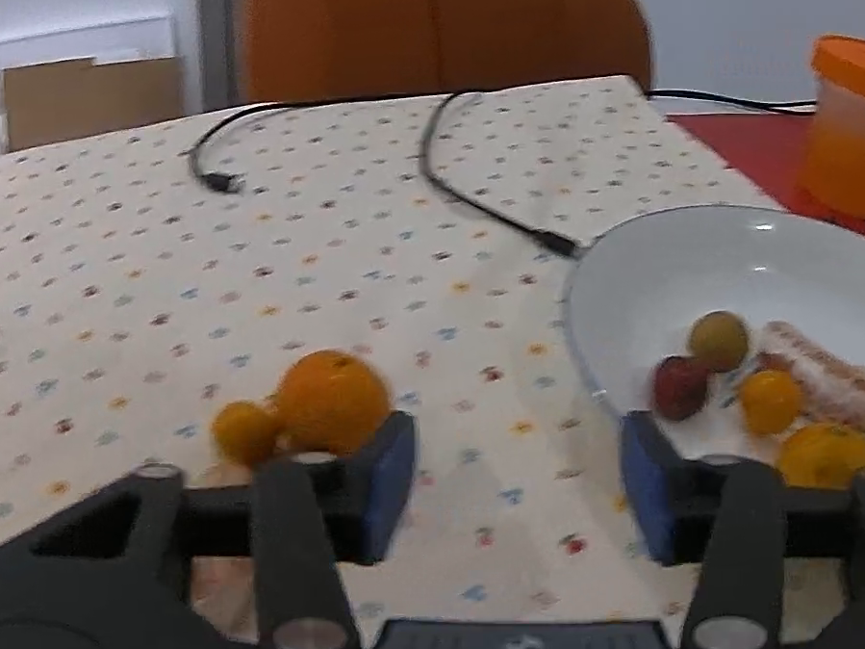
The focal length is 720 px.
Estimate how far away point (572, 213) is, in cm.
40.7
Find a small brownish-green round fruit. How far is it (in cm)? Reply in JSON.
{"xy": [719, 338], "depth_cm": 28.5}
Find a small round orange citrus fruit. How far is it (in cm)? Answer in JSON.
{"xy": [772, 399], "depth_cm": 25.9}
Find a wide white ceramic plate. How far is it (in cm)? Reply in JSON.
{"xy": [654, 272], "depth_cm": 32.3}
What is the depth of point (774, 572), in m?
0.070
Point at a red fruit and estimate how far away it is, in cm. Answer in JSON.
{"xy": [681, 381], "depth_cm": 26.2}
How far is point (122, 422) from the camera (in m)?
0.242
